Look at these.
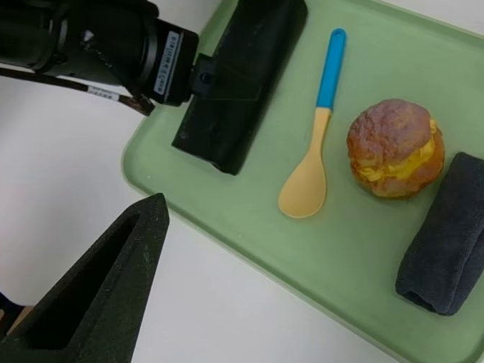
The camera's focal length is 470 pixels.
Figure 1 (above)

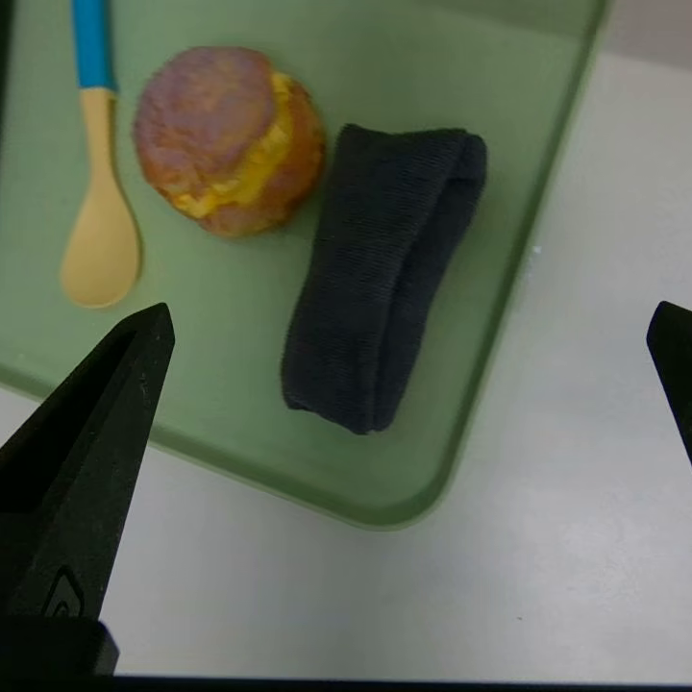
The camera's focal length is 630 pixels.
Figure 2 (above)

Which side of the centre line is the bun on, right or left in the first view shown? Right
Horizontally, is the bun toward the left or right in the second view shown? Left
